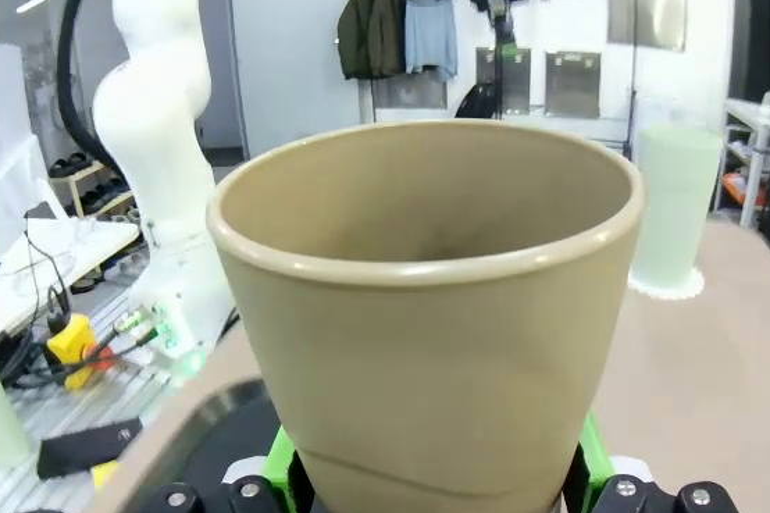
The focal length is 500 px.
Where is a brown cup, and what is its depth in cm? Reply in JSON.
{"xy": [402, 231], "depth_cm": 13.3}
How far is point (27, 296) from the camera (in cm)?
67.8
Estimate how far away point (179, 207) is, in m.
0.57
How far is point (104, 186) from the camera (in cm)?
254.4
